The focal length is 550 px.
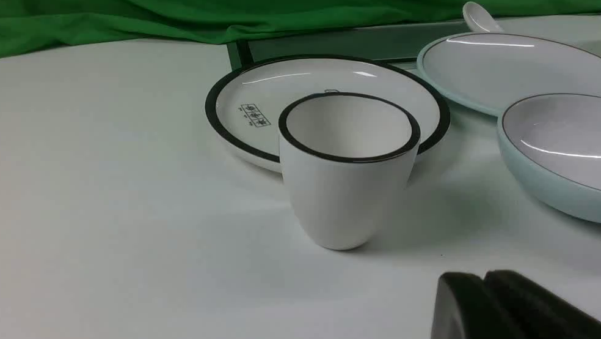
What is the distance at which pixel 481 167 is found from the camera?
1.348ft

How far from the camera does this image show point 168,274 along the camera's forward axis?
0.306 meters

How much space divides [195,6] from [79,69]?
0.482ft

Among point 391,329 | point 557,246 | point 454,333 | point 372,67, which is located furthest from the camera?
point 372,67

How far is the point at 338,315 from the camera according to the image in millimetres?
289

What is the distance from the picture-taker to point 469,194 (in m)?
0.382

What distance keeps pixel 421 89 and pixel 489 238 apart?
160 millimetres

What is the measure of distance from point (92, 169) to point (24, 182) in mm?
46

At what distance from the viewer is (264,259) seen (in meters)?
0.320

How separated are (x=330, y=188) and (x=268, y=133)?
0.154 metres

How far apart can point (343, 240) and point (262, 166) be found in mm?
88

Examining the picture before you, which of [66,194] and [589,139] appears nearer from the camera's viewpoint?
[66,194]

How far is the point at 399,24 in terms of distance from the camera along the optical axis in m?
0.643

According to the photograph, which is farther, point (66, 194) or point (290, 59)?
point (290, 59)

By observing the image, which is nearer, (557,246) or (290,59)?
(557,246)

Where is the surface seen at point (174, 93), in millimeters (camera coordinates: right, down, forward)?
(-112, -68, 488)

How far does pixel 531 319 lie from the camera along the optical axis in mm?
99

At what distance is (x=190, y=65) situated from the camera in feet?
1.767

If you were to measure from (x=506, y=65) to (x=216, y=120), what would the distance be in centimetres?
30.1

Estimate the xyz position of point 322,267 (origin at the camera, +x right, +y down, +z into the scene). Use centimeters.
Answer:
(1.2, 5.6, 31.7)

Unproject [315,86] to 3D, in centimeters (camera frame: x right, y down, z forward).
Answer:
(1.3, -7.4, 49.3)

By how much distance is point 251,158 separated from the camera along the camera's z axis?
1.225 ft

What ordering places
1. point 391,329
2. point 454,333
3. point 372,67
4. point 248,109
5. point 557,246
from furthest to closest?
point 372,67 > point 248,109 > point 557,246 > point 391,329 > point 454,333
